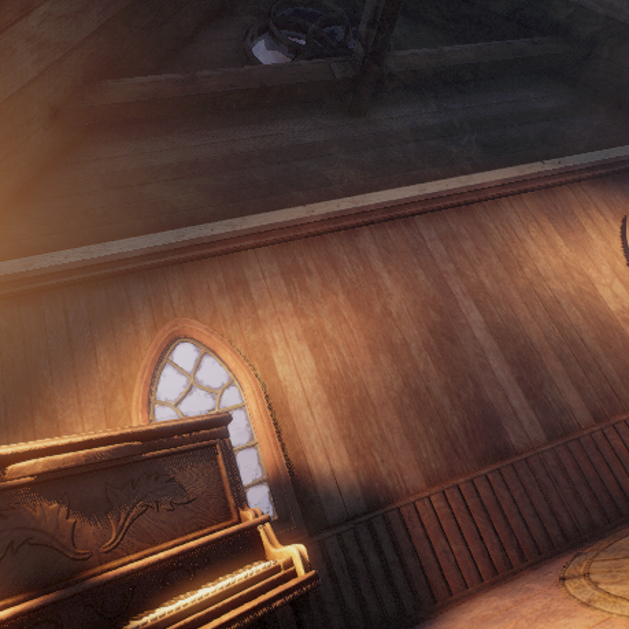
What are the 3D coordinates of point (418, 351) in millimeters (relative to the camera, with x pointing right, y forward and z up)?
(1077, 4664, -389)

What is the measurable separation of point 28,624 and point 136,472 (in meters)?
0.83

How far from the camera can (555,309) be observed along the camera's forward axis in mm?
5230

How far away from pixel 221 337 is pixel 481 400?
2.70 meters

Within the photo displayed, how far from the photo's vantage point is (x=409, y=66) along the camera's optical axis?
19.2ft

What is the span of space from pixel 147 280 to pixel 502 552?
13.8 feet

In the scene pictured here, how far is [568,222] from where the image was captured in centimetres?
588

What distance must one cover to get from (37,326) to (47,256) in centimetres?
73

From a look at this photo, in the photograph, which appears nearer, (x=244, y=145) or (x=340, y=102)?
(x=244, y=145)

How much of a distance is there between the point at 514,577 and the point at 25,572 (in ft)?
12.1

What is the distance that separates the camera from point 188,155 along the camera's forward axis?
5.30m

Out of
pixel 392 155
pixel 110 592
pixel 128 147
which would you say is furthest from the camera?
pixel 392 155

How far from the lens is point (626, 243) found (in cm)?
579

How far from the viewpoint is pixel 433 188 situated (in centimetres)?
560

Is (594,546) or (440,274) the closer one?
(594,546)

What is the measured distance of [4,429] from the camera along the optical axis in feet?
11.8

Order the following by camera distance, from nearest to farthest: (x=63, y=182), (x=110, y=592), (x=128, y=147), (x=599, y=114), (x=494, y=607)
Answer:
(x=110, y=592) < (x=494, y=607) < (x=63, y=182) < (x=128, y=147) < (x=599, y=114)

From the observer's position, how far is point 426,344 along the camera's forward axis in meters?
4.71

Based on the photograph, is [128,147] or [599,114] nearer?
[128,147]

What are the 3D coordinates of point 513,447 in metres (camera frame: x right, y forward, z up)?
(1.93, 4.39, -1.30)

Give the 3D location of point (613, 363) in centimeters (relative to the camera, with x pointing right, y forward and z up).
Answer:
(328, 504, -55)

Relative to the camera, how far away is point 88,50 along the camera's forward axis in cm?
457

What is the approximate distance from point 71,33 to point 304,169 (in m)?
2.79
